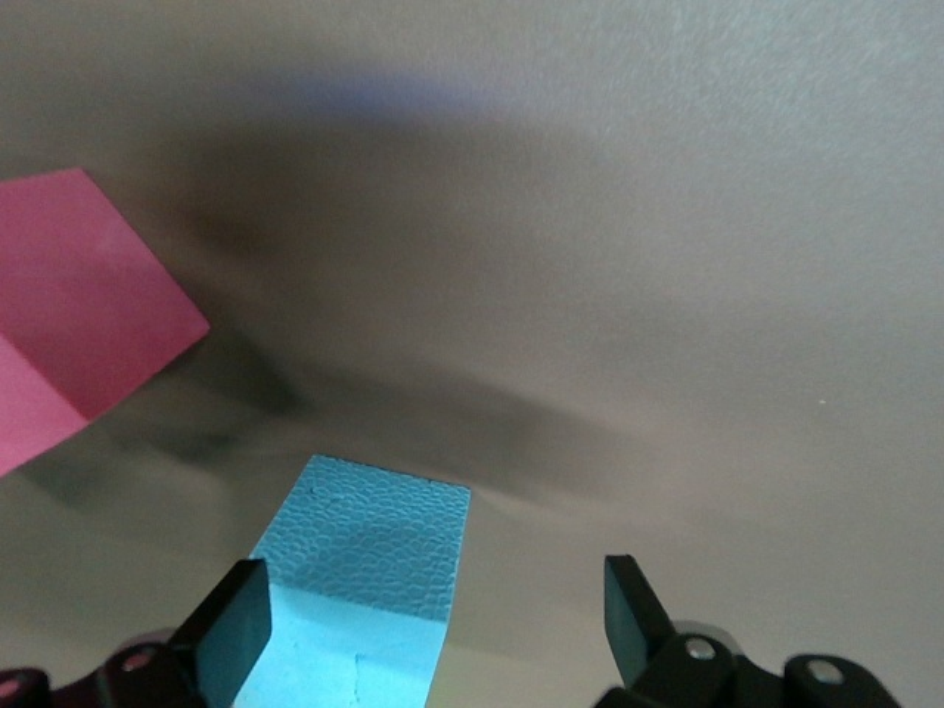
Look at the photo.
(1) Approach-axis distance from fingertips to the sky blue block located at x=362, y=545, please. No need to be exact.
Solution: 8 millimeters
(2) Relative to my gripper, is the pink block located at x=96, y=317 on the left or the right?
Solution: left
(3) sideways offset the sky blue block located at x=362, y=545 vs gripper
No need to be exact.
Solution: 23 millimeters to the left
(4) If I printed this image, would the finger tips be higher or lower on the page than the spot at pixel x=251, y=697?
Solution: higher
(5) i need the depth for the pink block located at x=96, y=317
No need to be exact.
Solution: 149 millimeters
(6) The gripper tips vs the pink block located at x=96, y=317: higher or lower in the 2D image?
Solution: lower
